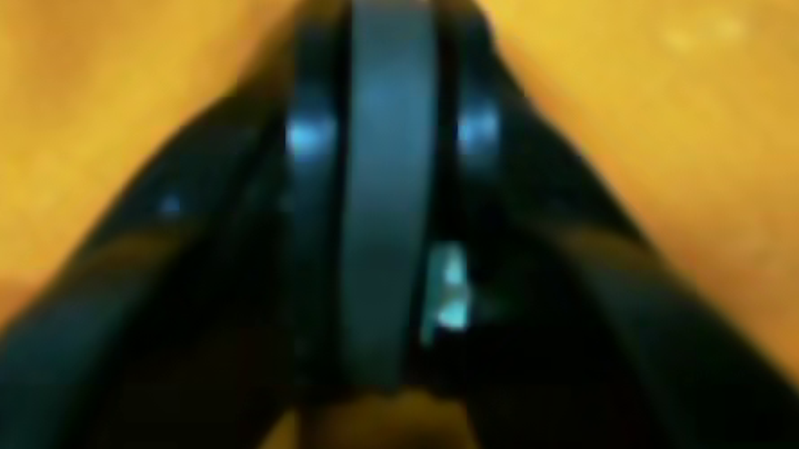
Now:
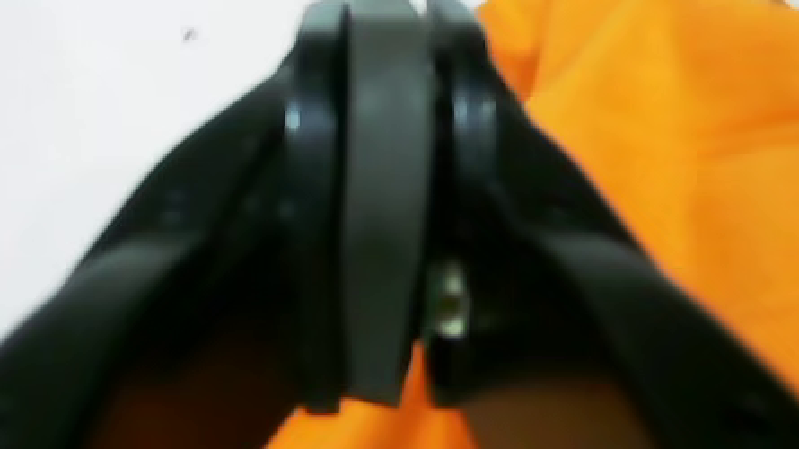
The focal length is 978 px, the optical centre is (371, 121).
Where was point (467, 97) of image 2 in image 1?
on the gripper
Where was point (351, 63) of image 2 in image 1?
on the gripper
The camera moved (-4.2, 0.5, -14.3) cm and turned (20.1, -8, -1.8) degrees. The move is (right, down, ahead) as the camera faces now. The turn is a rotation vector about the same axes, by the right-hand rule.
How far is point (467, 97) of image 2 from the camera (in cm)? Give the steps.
In image 1: it moves with the camera, so can't triangulate
Depth by eye ≈ 9.8 cm
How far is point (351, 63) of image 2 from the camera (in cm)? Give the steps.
In image 1: it moves with the camera, so can't triangulate
Depth by eye ≈ 9.7 cm
